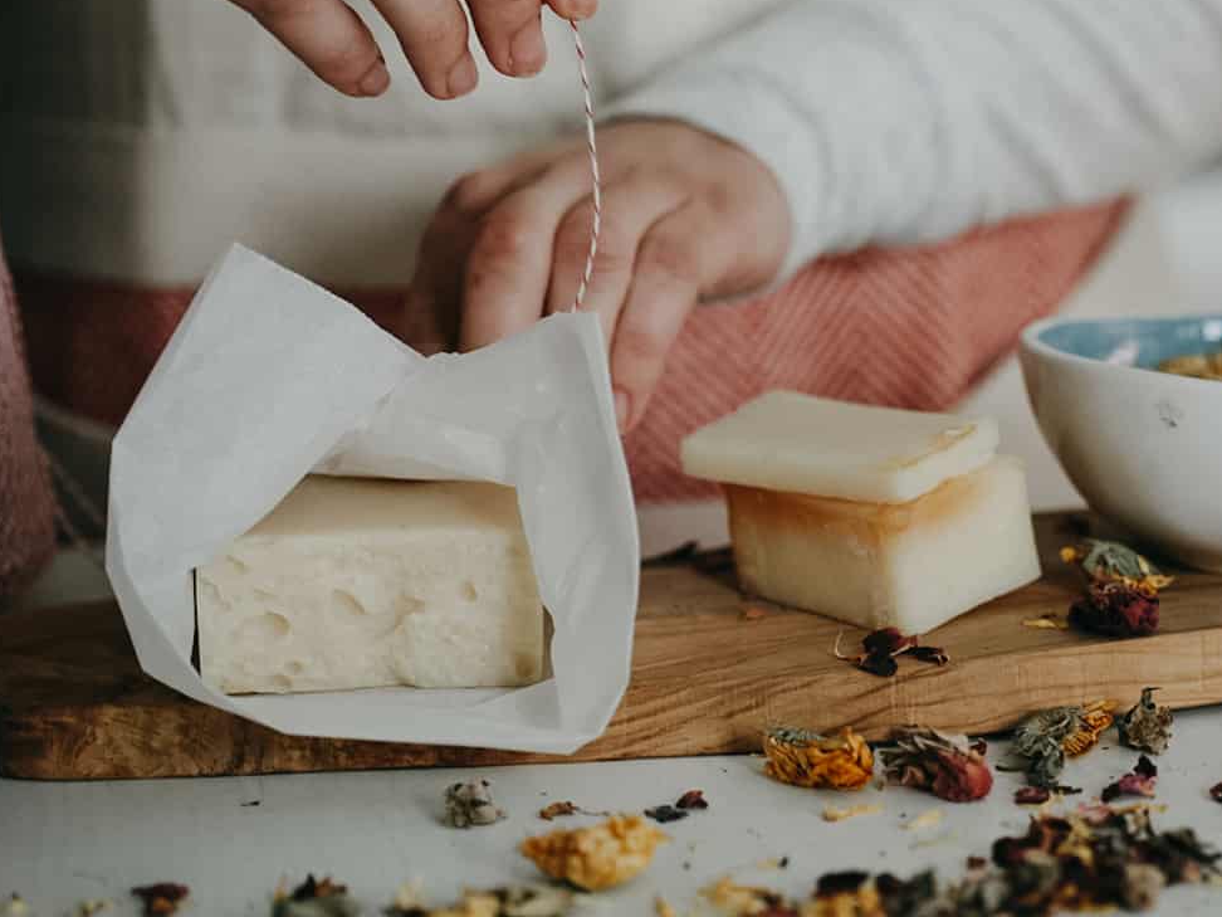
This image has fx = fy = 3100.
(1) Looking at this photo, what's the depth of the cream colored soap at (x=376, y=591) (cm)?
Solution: 74.0 cm, roughly.
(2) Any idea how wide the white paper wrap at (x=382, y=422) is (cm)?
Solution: About 12.6 cm, judging by the image.
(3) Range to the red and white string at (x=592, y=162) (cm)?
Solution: Close to 77.1 cm.
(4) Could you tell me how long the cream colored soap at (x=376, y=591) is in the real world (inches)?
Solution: around 3.2 in
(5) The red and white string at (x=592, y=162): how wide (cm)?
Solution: Maybe 0.2 cm.
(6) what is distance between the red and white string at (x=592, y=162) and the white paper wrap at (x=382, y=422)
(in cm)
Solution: approx 8.2 cm
